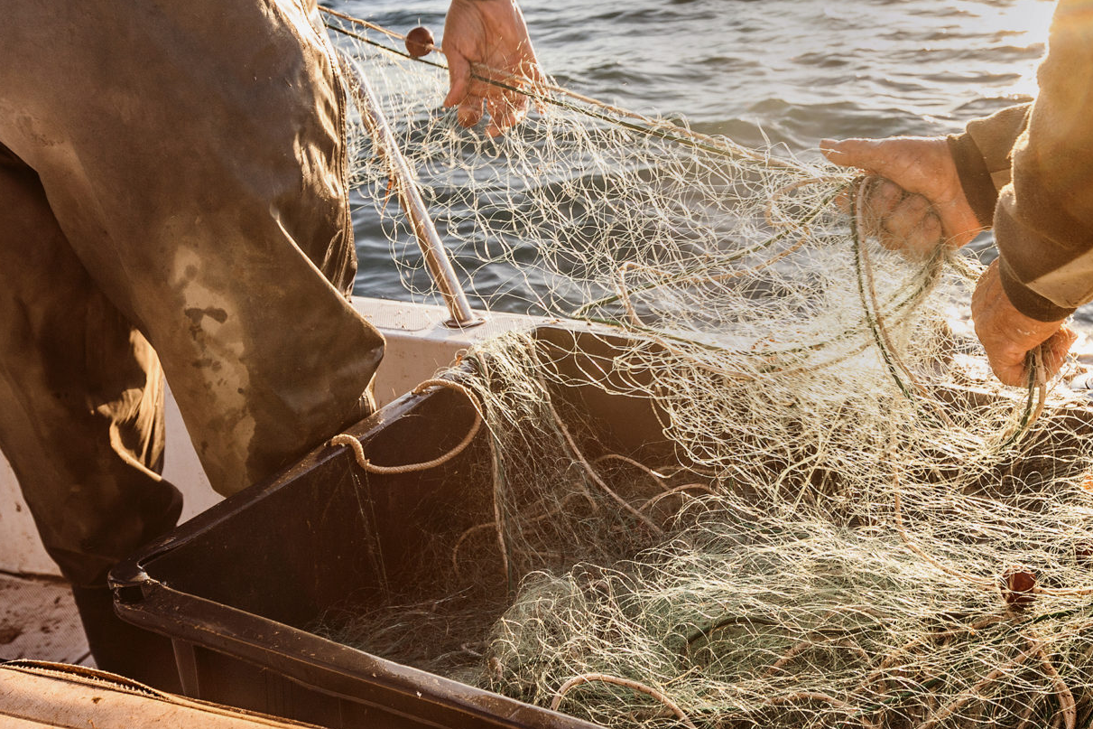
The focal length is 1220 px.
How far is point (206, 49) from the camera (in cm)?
94.5
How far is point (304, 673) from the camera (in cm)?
89.1
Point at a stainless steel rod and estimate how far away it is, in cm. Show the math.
Position in the image: (412, 200)
Endpoints: (337, 50), (468, 325)
Size in pixels = √((468 - 337)² + (325 - 50)²) = 305 px
True size ≈ 38.7 cm
Distance = focal length · true size / size in pixels = 1220 · 38.7 / 305 = 154.8 cm
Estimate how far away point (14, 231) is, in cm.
100.9
